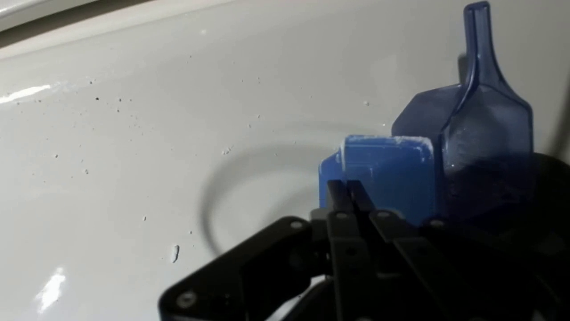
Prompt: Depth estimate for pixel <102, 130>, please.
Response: The camera is 208mm from pixel <102, 130>.

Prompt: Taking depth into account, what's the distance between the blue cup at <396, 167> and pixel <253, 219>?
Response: My estimate is 114mm.

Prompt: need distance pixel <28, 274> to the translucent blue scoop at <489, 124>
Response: It's about 311mm.

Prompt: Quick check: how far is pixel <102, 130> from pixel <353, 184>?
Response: About 161mm.

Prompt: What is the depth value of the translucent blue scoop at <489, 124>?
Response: 202mm.

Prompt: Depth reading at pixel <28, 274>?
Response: That's 215mm.

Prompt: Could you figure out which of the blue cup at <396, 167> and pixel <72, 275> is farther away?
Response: That's pixel <72, 275>.

